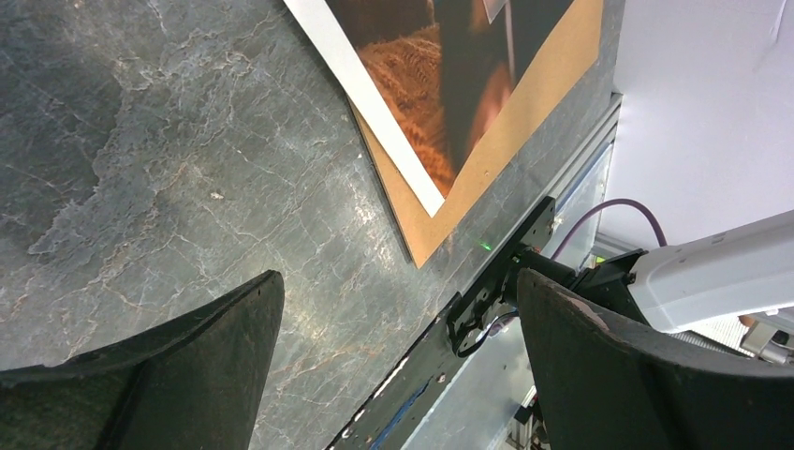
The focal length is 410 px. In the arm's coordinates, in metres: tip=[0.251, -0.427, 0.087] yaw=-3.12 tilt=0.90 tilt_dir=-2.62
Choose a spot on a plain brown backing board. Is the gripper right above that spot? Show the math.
Plain brown backing board: at (566, 56)
Spot straight below the gripper: (281, 215)
Gap right in the image ≈ 0.297 m
Gap up in the image ≈ 0.049 m
Image right, in the arm's axes = (cos(yaw), sin(yaw)) = (cos(-3.12), sin(-3.12)) = (-1.000, -0.022)
Image up, in the arm's axes = (-sin(yaw), cos(yaw)) = (0.022, -1.000)
Move = gap right · image right + gap up · image up = 0.297 · (-1.000, -0.022) + 0.049 · (0.022, -1.000) = (-0.296, -0.056) m
Target = tip + move = (0.251, -0.427) + (-0.296, -0.056) = (-0.045, -0.483) m
Distance to move = √((-0.296)² + (-0.056)²) = 0.301 m
Lined up (within 0.02 m)? 0.301 ≥ 0.02, so no
